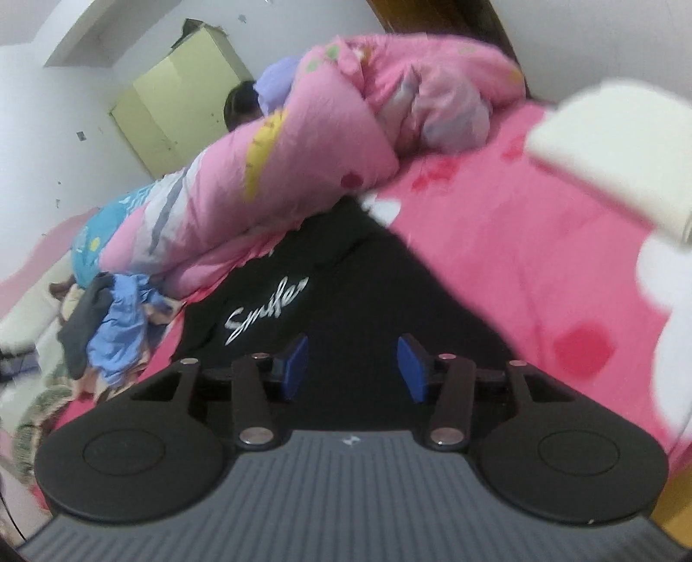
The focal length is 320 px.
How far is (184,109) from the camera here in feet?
5.899

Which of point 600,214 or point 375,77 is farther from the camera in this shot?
point 375,77

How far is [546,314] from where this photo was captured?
0.723 feet

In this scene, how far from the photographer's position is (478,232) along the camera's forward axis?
35.6 cm

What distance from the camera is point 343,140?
0.573 m

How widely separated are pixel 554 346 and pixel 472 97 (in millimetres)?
503

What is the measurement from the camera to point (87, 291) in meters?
0.600

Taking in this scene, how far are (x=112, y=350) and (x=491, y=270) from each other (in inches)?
29.45

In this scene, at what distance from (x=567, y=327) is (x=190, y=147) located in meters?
2.385

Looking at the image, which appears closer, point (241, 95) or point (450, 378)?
point (450, 378)

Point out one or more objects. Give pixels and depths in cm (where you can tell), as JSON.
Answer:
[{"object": "black garment", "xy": [329, 277]}, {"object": "pink bed", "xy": [519, 268], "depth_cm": 27.7}, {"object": "shirt", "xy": [302, 298]}]

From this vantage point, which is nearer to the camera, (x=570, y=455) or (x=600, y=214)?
(x=570, y=455)

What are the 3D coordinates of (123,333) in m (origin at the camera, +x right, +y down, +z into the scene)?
(-0.528, 0.136, 0.597)

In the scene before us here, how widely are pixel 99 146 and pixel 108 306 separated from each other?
1809mm

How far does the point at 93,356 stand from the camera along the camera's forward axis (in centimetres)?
55.6

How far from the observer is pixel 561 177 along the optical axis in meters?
0.329

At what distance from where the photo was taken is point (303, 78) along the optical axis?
55.4 cm

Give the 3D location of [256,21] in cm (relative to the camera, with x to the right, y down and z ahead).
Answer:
(-75.8, -200.2, 188.3)
